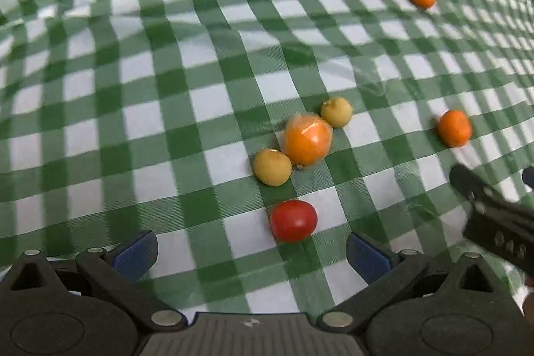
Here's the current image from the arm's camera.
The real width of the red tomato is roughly 0.03 meters.
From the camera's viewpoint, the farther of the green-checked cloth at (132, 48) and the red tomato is the green-checked cloth.
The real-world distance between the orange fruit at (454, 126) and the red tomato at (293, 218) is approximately 0.19 meters.
